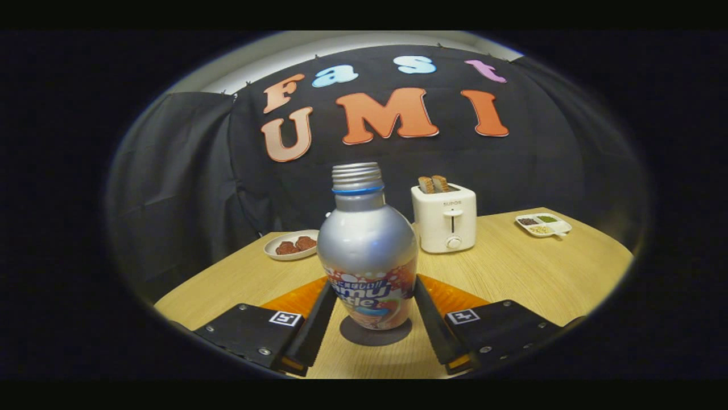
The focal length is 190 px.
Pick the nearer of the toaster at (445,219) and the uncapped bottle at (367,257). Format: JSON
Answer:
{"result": "uncapped bottle"}
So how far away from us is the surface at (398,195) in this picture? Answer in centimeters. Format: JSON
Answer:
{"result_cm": 78.3}
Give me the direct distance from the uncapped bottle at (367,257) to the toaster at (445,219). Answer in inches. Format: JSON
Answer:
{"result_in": 12.7}
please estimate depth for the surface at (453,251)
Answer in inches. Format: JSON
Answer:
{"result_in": 15.2}
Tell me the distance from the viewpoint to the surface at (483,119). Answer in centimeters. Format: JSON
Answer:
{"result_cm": 56.4}
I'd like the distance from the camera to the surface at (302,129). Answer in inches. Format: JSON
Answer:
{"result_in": 31.3}
